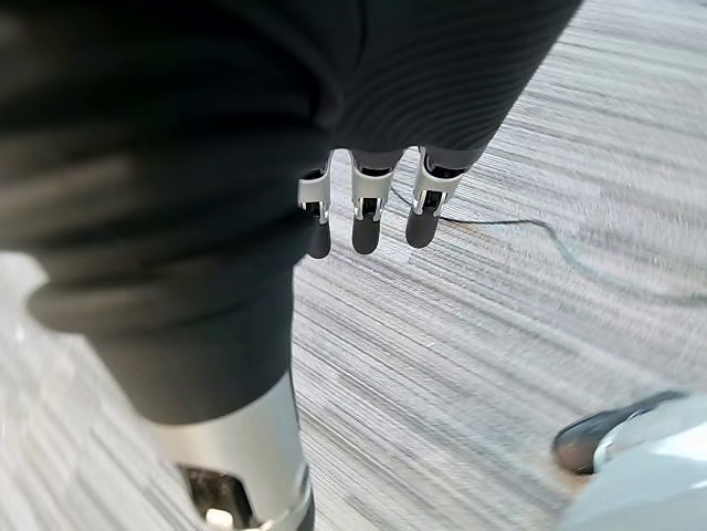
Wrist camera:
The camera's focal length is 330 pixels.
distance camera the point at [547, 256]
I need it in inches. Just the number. 21.4
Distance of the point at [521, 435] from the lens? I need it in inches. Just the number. 20.4
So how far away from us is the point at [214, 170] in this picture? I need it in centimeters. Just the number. 4.8
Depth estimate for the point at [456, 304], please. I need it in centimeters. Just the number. 58.1
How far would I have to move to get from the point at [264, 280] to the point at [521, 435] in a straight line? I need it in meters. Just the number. 0.592
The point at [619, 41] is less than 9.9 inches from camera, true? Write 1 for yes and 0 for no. 0
